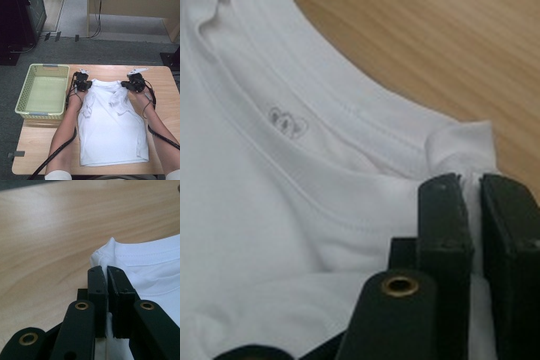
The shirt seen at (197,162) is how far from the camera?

roughly 18.9 cm

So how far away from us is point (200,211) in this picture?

roughly 18.2 cm

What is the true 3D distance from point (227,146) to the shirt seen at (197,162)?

roughly 1.3 cm

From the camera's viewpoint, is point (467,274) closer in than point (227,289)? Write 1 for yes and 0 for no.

1

